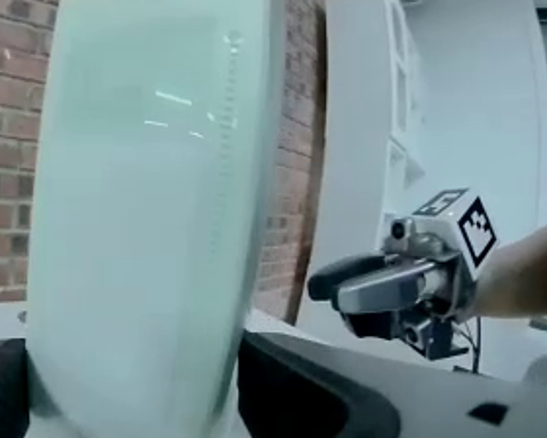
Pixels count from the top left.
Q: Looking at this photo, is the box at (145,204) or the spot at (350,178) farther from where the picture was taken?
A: The spot at (350,178)
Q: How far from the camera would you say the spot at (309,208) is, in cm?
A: About 132.7 cm
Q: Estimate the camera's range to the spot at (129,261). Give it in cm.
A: About 5.5 cm
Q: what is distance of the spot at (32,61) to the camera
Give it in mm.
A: About 373 mm
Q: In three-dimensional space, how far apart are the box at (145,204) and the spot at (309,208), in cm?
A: About 128.6 cm
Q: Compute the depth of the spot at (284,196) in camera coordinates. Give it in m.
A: About 1.144 m
